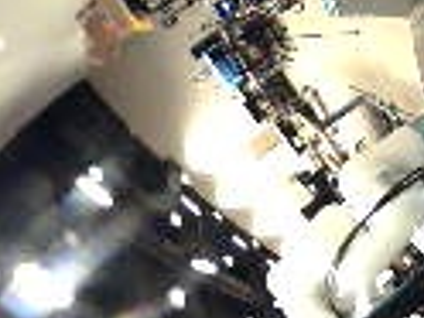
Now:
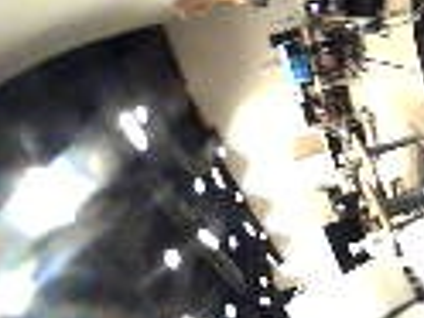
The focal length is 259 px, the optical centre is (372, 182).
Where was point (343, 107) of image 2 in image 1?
[286, 93]
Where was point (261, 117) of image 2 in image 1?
[210, 130]
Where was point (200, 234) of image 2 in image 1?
[194, 264]
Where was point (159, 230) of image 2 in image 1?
[154, 276]
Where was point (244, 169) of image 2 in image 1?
[213, 187]
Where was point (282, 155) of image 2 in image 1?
[242, 159]
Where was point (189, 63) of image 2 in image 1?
[123, 105]
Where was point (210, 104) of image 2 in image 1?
[157, 136]
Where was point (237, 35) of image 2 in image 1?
[159, 61]
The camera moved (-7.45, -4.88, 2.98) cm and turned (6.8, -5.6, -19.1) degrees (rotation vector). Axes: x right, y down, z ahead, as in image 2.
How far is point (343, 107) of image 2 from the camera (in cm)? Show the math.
In image 1: (286, 93)
Lens distortion: too large to triangulate
Estimated depth ≈ 493.5 cm
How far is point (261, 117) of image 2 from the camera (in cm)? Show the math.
In image 1: (210, 130)
Lens distortion: too large to triangulate
Estimated depth ≈ 512.4 cm
